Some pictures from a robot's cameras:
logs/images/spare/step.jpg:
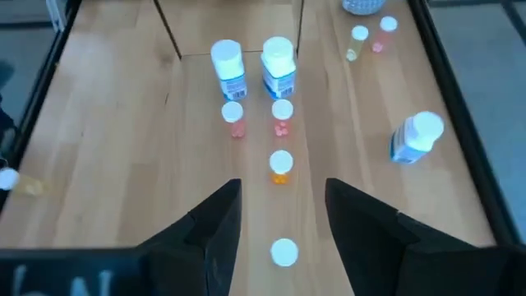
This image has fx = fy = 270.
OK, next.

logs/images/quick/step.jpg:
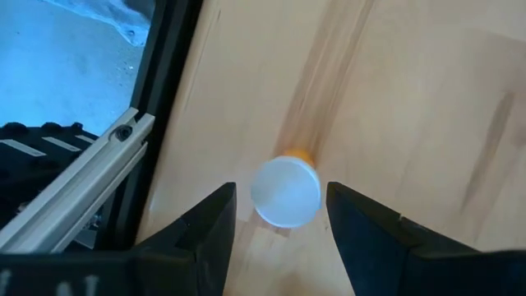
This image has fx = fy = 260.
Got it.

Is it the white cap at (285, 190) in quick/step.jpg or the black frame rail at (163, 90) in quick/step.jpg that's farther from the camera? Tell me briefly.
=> The black frame rail sits farther back.
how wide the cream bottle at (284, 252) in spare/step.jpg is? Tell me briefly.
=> Just about 28 mm.
